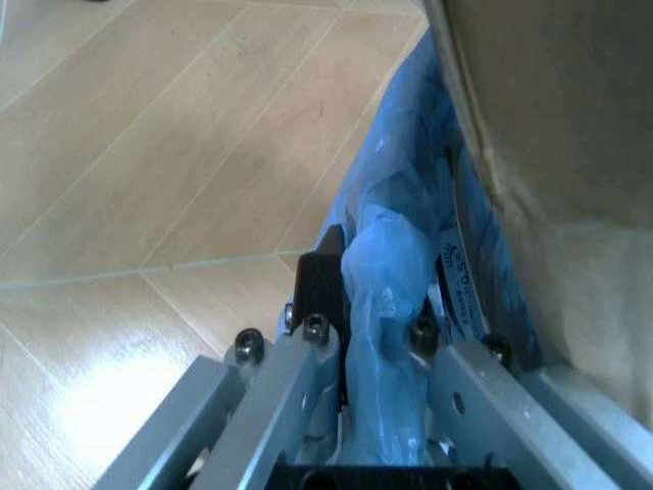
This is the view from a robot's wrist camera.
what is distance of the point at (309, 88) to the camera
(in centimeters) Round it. 60 centimeters
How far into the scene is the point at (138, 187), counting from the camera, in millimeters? 471 millimeters
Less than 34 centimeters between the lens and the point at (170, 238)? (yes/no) no
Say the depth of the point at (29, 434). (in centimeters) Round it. 37 centimeters
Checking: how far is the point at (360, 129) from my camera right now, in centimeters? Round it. 60 centimeters
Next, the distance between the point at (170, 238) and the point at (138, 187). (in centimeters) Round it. 8 centimeters
